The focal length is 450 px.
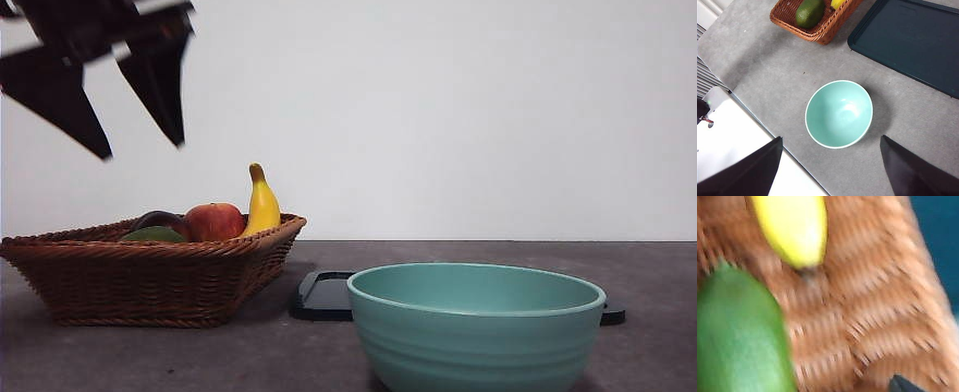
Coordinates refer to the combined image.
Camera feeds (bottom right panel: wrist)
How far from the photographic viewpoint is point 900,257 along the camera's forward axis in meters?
0.232

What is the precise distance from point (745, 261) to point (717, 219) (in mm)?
30

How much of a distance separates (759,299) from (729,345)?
0.026 meters

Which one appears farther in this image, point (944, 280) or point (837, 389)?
point (944, 280)

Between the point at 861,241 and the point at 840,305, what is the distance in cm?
4.2

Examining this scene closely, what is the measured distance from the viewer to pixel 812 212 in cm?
23.6

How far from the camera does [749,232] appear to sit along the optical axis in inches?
10.39

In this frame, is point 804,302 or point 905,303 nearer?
point 905,303

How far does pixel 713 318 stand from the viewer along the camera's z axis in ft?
0.661

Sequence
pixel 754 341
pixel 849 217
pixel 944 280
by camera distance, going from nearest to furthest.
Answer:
pixel 754 341, pixel 849 217, pixel 944 280

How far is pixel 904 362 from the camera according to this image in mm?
242

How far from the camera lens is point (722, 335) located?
0.200 metres

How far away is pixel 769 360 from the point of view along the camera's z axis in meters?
0.202

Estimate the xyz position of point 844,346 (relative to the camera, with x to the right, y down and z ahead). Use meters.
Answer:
(0.010, 0.031, 0.268)

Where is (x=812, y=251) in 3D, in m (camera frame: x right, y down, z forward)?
(-0.008, -0.022, 0.234)

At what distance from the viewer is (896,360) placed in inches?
9.66

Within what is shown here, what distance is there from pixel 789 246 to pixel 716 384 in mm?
79
